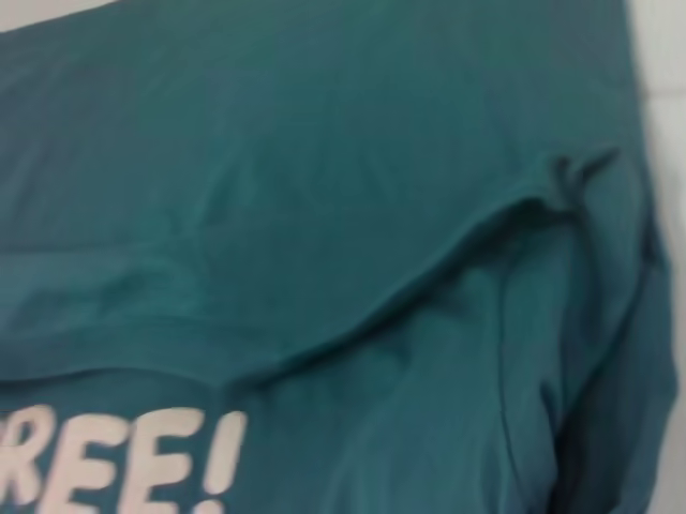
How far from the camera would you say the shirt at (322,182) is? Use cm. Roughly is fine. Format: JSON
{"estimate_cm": 36}
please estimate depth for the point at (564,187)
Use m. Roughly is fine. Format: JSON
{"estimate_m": 0.30}
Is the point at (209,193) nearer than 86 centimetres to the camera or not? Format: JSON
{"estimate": true}
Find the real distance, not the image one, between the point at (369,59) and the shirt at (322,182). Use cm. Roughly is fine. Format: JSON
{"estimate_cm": 9}
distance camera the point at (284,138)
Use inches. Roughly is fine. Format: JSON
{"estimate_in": 15}
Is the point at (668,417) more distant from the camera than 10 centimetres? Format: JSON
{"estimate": true}
